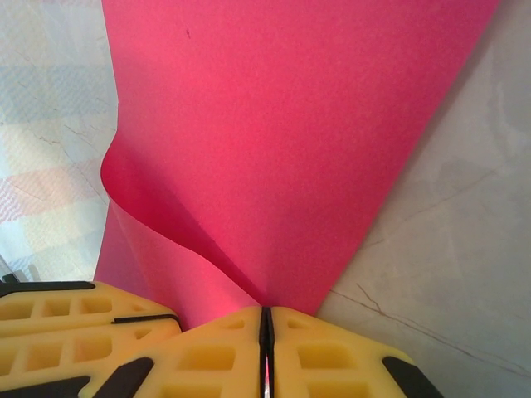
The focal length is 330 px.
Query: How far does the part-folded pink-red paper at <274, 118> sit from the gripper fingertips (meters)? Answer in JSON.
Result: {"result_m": 0.057}
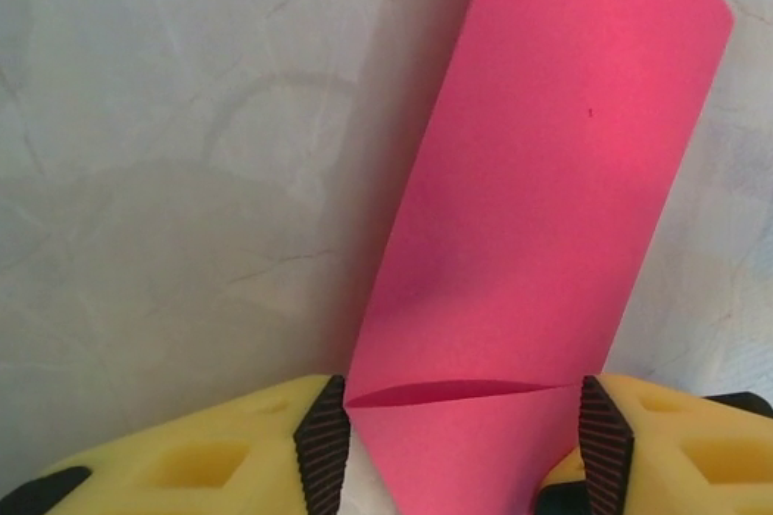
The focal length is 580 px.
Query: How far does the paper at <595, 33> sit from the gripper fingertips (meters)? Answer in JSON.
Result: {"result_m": 0.072}
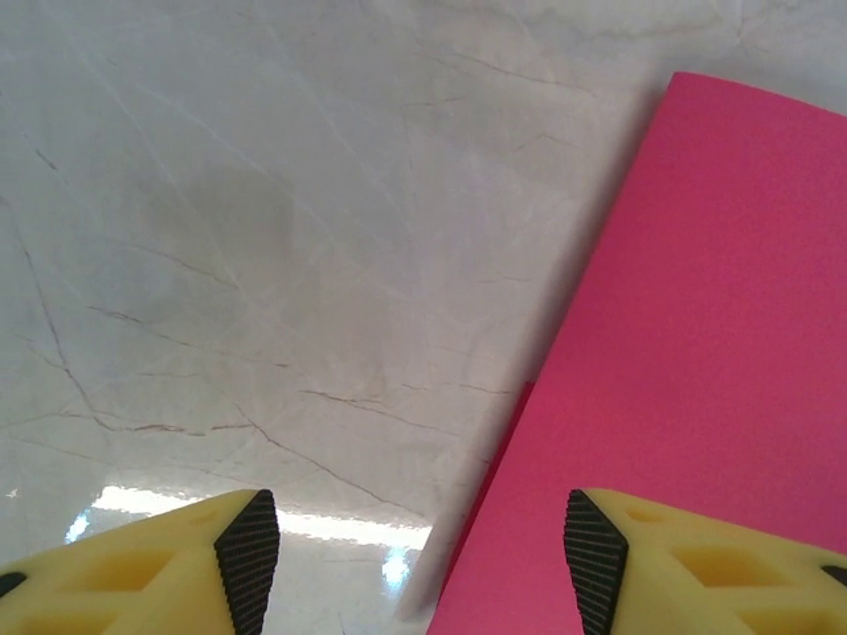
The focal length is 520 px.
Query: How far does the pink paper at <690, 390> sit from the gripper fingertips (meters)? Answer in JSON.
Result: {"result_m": 0.115}
